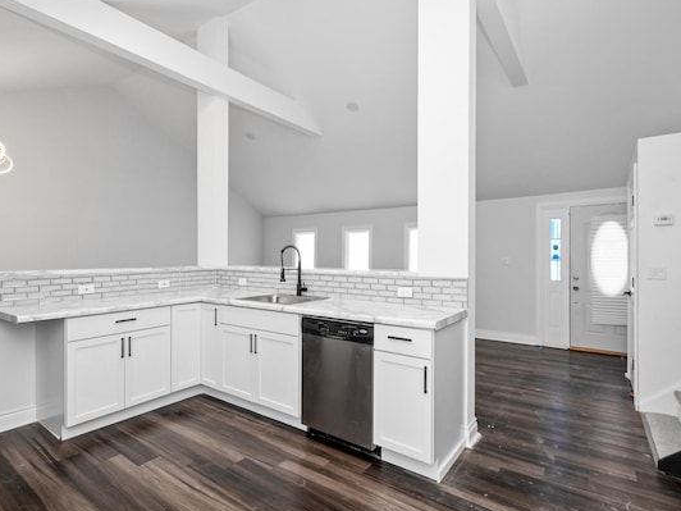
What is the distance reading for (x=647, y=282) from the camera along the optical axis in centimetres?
326

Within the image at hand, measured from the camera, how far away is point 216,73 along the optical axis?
414 centimetres

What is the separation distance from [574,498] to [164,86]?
627 cm

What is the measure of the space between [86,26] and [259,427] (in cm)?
333

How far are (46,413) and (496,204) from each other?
5609mm

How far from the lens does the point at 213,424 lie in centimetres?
288

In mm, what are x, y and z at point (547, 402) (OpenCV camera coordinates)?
(1715, 1226, 3422)

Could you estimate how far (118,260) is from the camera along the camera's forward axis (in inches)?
244

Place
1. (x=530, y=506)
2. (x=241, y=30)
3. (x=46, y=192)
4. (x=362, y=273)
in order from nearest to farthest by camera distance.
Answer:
(x=530, y=506) < (x=362, y=273) < (x=241, y=30) < (x=46, y=192)

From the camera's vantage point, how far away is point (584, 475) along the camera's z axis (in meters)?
2.32

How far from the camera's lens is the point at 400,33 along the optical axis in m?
3.93

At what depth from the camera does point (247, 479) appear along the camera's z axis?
2197mm

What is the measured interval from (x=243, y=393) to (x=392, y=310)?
137 centimetres

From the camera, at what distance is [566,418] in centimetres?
311

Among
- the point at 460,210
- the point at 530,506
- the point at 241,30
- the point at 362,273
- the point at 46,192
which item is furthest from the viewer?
the point at 46,192

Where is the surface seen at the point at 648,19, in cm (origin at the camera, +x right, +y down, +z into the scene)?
(242, -186, 328)

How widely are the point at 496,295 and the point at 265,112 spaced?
3.99 metres

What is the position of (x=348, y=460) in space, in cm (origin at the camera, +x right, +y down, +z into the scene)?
(5, 124, 243)

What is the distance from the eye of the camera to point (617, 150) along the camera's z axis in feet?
14.8

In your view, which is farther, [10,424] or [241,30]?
[241,30]

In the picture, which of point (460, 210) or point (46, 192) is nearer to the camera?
point (460, 210)

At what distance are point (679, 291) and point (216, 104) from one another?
4460mm

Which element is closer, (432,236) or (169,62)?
(432,236)
